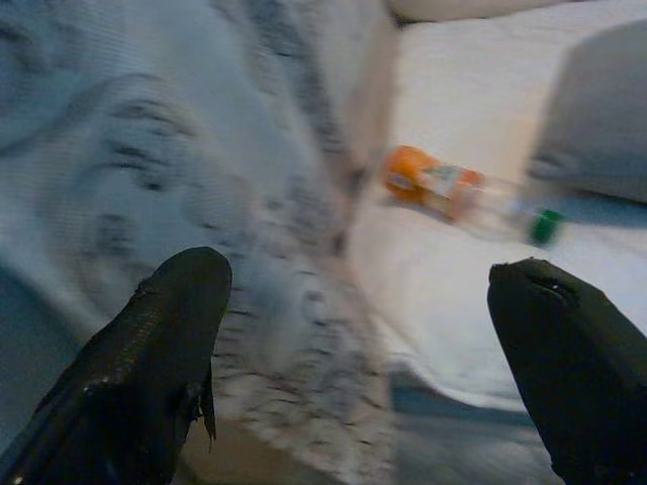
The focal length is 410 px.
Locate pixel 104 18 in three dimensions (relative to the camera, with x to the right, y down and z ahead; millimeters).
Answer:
(-99, -101, 183)

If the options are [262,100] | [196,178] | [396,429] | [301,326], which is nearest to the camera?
[196,178]

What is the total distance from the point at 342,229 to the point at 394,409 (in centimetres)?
19.7

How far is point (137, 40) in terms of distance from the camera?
199 mm

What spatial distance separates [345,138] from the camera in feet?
1.587

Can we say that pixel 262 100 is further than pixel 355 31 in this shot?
No

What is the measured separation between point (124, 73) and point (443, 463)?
39.8 centimetres

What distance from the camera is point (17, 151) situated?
0.150 m

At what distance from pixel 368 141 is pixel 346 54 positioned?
13.7 cm

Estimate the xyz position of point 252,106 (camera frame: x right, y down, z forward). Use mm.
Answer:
(-53, -97, 292)

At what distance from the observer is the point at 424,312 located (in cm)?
36.4

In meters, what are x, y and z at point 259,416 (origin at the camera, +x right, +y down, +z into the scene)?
(-0.038, 0.097, 0.231)

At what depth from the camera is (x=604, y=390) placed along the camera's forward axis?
0.064m

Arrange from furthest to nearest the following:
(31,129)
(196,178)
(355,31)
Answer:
(355,31) → (196,178) → (31,129)

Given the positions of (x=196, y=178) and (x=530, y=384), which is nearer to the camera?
(x=530, y=384)

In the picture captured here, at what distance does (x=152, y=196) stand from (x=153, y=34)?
94 mm

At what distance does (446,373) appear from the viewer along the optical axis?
334 millimetres

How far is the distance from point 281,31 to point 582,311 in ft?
1.174

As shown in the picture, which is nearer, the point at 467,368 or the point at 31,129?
the point at 31,129

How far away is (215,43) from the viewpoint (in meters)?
0.261

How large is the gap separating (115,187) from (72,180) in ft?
0.050

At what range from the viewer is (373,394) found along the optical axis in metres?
0.305

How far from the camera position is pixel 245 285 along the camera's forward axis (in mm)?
213
